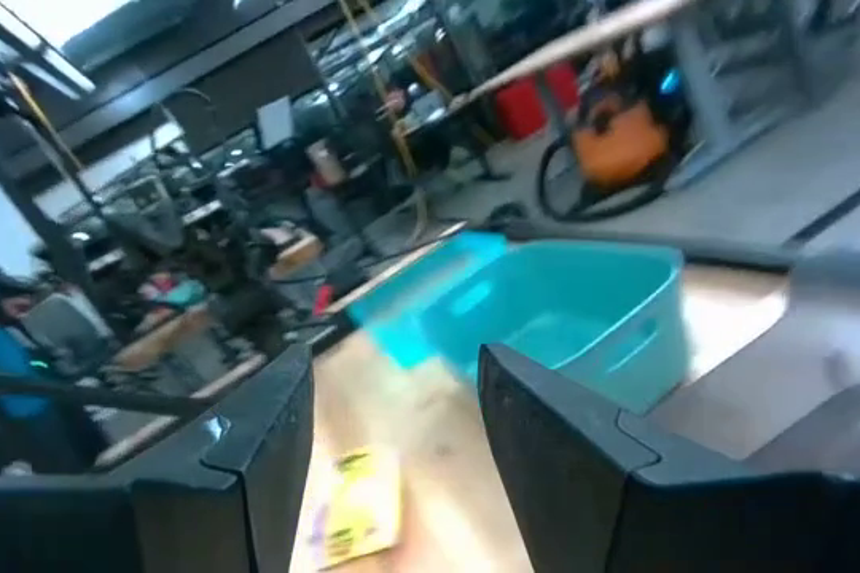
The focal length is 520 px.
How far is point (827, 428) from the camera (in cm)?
26.9
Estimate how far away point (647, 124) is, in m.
2.73
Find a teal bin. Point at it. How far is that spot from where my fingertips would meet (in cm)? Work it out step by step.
Where the fingertips would meet: pixel (410, 372), depth ≈ 10.9 cm
Teal bin: pixel (577, 301), depth ≈ 46.2 cm
Forward = object depth - fingertip depth = 46.2 - 10.9 = 35.3 cm
Right of the fingertips ≈ 18.4 cm
Down from the fingertips ≈ -0.3 cm
Total distance = sqrt(forward^2 + right^2 + down^2) = sqrt(35.3^2 + 18.4^2 + (-0.3)^2) = 39.8 cm
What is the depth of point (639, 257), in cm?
37.0
